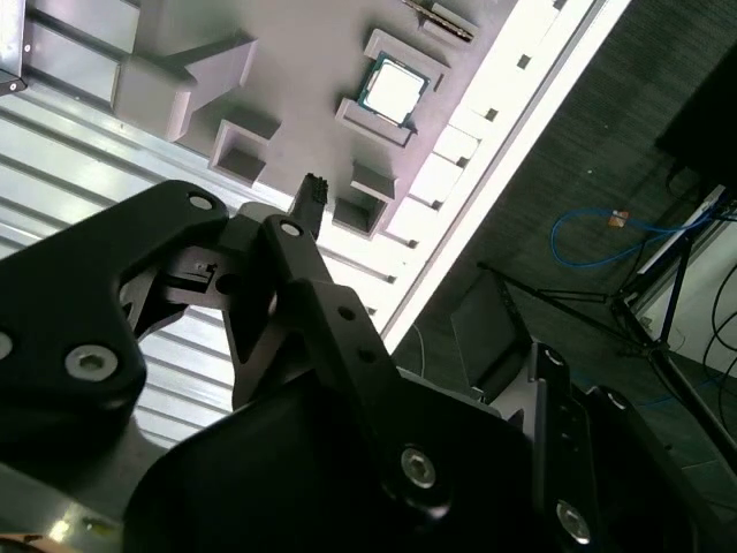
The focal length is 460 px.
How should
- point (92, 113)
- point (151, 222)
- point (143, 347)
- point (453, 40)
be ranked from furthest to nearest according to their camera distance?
point (143, 347) > point (92, 113) > point (453, 40) > point (151, 222)

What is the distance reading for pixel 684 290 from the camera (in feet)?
4.095

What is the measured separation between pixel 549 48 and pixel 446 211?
5.33 inches

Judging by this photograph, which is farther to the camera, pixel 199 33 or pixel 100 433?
pixel 199 33

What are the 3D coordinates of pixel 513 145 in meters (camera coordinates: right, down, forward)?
(0.110, -0.095, 0.342)

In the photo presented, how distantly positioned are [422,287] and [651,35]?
1.043 metres

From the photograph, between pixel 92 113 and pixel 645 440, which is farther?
pixel 92 113

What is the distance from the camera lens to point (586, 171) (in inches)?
48.09

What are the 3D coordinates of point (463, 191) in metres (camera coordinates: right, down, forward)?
(0.077, -0.065, 0.364)

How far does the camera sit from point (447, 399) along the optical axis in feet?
0.288

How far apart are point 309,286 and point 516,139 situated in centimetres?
29.4

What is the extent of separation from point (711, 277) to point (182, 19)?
1.415 m

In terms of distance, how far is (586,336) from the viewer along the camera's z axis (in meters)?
1.502

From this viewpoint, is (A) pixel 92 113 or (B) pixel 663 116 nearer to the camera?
(A) pixel 92 113

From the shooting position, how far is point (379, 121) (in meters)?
0.320

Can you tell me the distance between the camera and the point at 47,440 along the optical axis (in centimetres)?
5.6

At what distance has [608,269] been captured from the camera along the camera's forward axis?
138.2cm

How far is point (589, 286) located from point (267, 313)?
1497 mm

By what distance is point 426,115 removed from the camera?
32.7 centimetres

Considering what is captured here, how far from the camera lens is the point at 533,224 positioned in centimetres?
131.2

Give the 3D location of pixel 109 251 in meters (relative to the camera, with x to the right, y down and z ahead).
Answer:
(-0.045, -0.004, 0.080)

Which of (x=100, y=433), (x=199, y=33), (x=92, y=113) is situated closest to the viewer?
(x=100, y=433)
